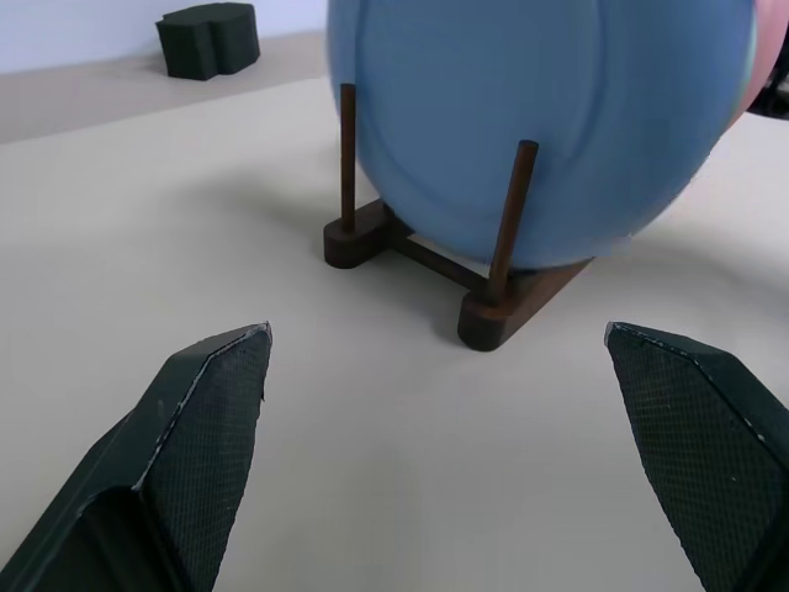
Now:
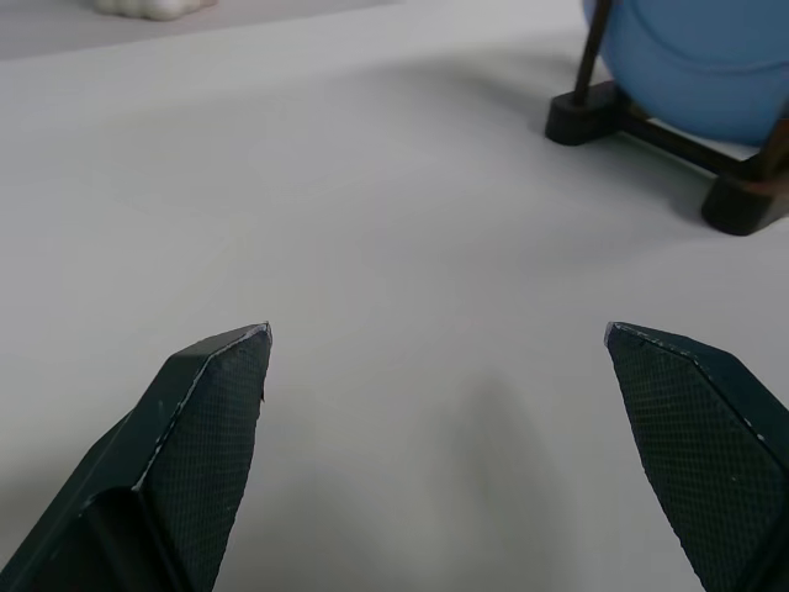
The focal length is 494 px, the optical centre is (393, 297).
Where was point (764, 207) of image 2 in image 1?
[500, 328]
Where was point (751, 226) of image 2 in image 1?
[495, 343]
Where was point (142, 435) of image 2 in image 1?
on the gripper
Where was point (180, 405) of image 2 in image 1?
on the gripper
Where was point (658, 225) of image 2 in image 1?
[421, 352]
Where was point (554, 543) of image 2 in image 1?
out of view
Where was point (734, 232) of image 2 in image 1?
[484, 349]
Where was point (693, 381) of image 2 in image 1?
on the gripper
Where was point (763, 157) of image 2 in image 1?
[492, 286]
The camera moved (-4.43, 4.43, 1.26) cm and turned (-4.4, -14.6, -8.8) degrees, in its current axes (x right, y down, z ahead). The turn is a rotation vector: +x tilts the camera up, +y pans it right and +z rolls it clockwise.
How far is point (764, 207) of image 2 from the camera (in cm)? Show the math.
In image 1: (500, 328)
Lens distortion: small
With the camera's turn undone = (500, 328) rotated by (4.4, 14.6, 8.8) degrees = (638, 319)
Shift in x = 638 − 764 = -126 px
Pixels from centre = 638 − 393 = 245 px
Depth = (focal length × move right − pixels from centre × move ahead) / shift = (494 × (-4.43) − 245 × 1.26) / (-126) = (-2188.42 − 308.7) / (-126) = -2497.12 / (-126) = 19.8 cm
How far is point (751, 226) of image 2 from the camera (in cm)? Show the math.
In image 1: (495, 343)
Lens distortion: small
With the camera's turn undone = (495, 343) rotated by (4.4, 14.6, 8.8) degrees = (629, 334)
Shift in x = 629 − 751 = -122 px
Pixels from centre = 629 − 393 = 236 px
Depth = (focal length × move right − pixels from centre × move ahead) / shift = (494 × (-4.43) − 236 × 1.26) / (-122) = (-2188.42 − 297.36) / (-122) = -2485.78 / (-122) = 20.4 cm
